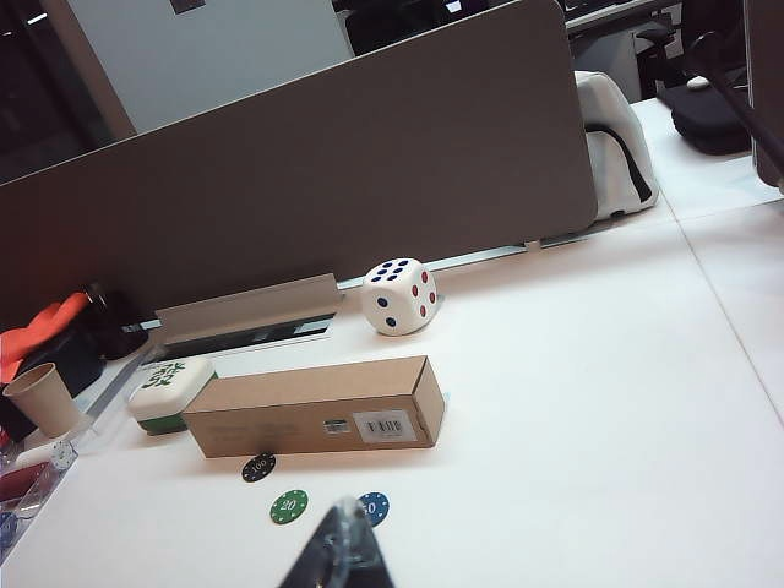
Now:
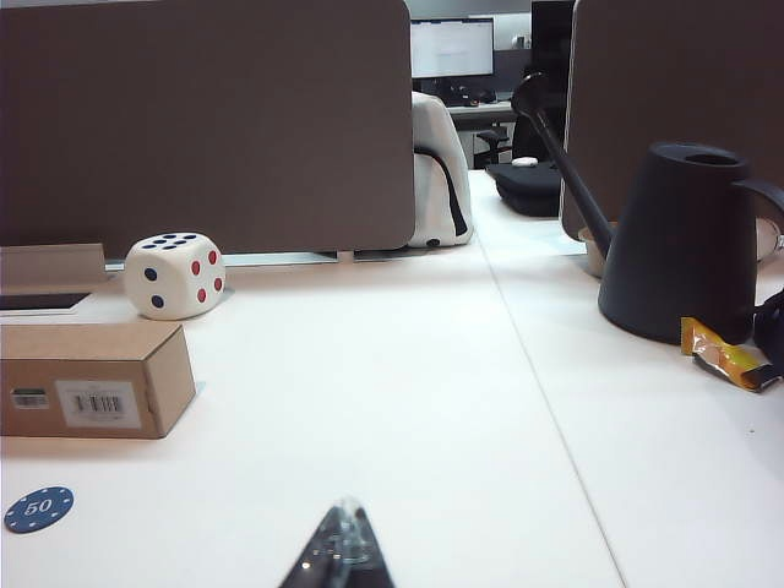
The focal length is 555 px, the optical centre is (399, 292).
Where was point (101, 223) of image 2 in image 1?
[327, 256]
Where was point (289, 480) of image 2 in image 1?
[542, 479]
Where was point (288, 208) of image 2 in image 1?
[475, 214]
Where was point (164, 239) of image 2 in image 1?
[385, 268]
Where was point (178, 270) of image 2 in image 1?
[403, 296]
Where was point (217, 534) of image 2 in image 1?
[499, 526]
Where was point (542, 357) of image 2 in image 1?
[754, 336]
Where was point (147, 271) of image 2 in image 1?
[379, 300]
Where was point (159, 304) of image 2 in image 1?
[393, 323]
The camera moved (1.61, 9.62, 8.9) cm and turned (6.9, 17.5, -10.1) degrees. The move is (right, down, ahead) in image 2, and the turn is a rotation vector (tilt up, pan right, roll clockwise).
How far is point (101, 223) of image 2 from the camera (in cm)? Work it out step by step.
Same point in image 1: (327, 256)
Lens distortion: small
With the camera's turn undone = (327, 256) rotated by (-6.9, -17.5, 10.1) degrees = (145, 294)
Disparity in y = 294 - 223 = 71 px
Pixels from centre = 294 - 292 = 2 px
Depth = (focal length * move down - pixels from centre * move ahead) / disparity = (555 * 9.62 - 2 * 8.9) / 71 = (5339.1 - 17.8) / 71 = 5321.3 / 71 = 74.9 cm
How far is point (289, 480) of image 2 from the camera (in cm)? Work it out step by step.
Same point in image 1: (542, 479)
Lens distortion: small
With the camera's turn undone = (542, 479) rotated by (-6.9, -17.5, 10.1) degrees = (331, 560)
Disparity in y = 560 - 480 = 80 px
Pixels from centre = 560 - 292 = 268 px
Depth = (focal length * move down - pixels from centre * move ahead) / disparity = (555 * 9.62 - 268 * 8.9) / 80 = (5339.1 - 2385.2) / 80 = 2953.9 / 80 = 36.9 cm
